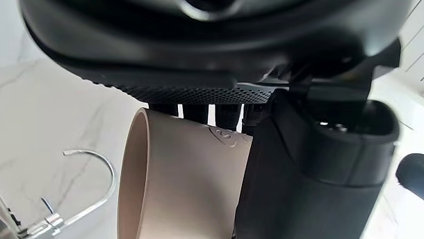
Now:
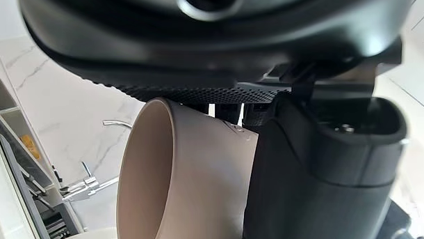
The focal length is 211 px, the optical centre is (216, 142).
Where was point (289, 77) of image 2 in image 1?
on the gripper
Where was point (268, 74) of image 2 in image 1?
on the gripper
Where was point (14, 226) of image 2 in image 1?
out of view
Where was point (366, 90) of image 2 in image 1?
on the gripper
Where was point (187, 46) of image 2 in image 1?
on the gripper
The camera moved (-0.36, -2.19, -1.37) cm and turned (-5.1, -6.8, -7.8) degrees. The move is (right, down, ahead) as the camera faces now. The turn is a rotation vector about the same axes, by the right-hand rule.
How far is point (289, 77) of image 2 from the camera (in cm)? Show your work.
Same point in image 1: it moves with the camera, so can't triangulate
Depth by eye: about 6.0 cm
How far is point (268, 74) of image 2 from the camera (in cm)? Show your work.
Same point in image 1: it moves with the camera, so can't triangulate
Depth by eye: about 6.3 cm
